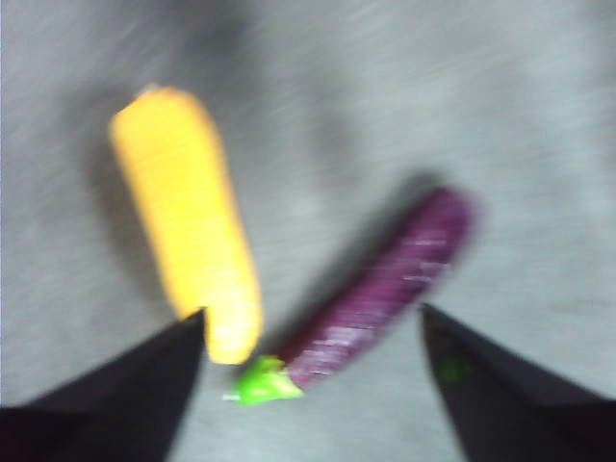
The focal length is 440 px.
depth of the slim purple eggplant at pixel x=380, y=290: 23.4 cm.
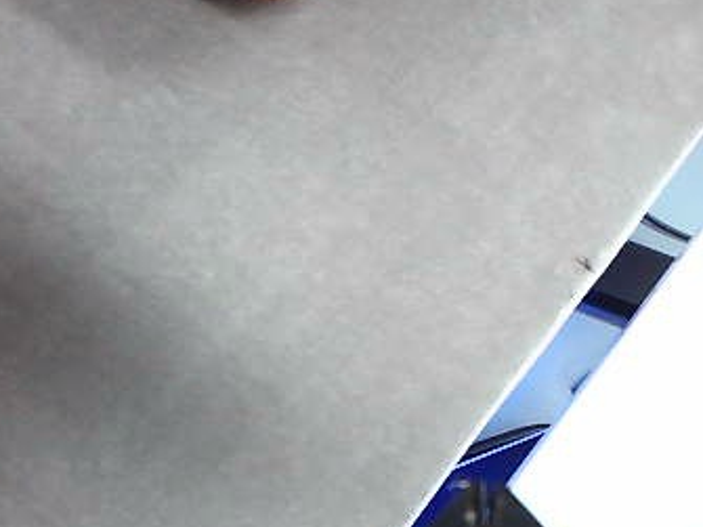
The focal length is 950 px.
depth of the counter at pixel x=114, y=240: 44.1 cm.
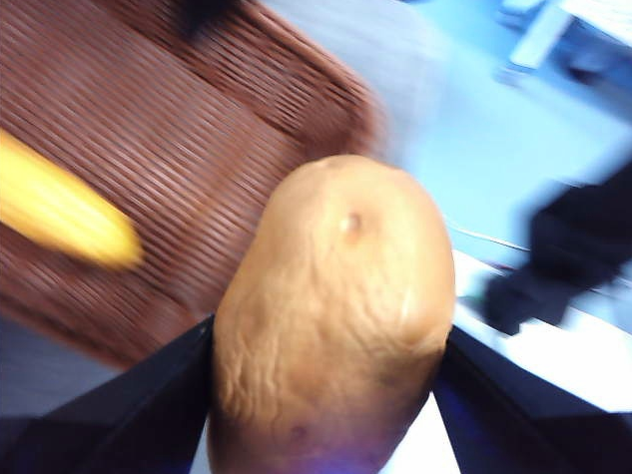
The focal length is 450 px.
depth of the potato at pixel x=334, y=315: 9.4 cm.
